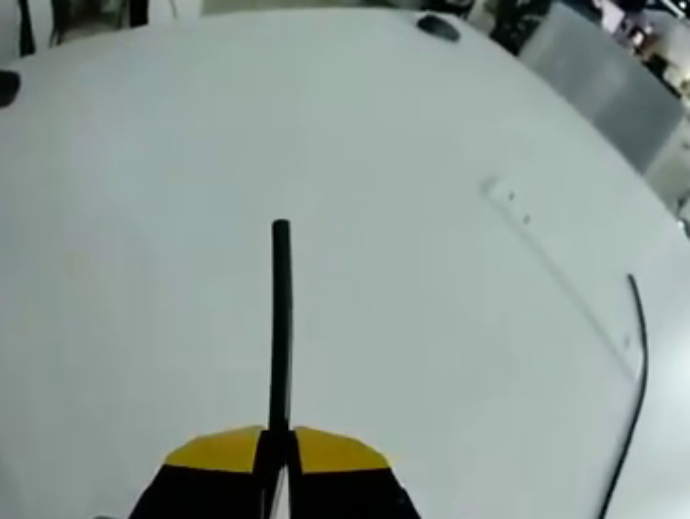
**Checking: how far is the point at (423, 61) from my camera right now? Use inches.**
approx. 24.4 in

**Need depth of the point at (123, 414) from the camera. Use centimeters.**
approx. 19.5 cm

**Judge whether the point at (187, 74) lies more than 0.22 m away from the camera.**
yes

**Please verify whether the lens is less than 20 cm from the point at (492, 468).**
no

